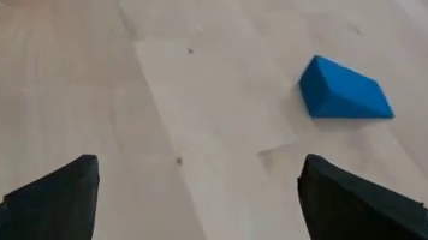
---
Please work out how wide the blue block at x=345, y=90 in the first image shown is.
3.3 centimeters
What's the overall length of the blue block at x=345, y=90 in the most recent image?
5.3 centimeters
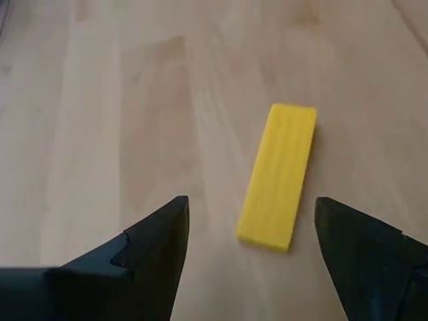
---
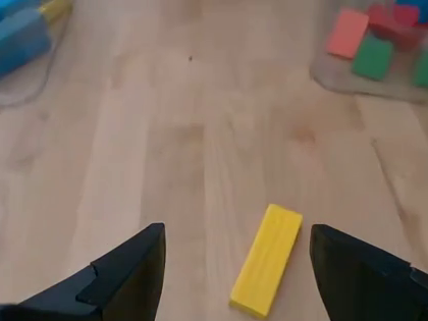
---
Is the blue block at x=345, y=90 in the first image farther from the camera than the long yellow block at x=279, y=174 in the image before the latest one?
yes
